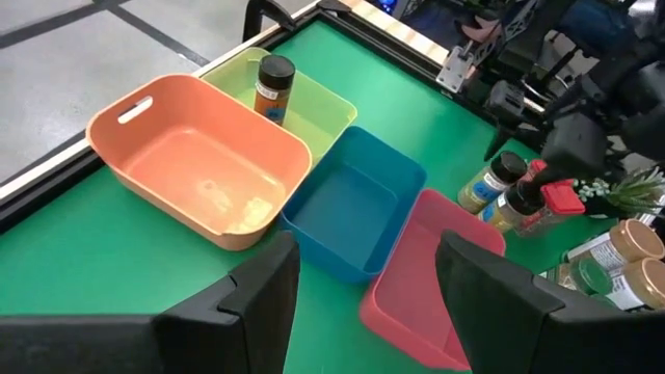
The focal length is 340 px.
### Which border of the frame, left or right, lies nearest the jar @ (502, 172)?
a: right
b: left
a

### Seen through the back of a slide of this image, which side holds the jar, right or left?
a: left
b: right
a

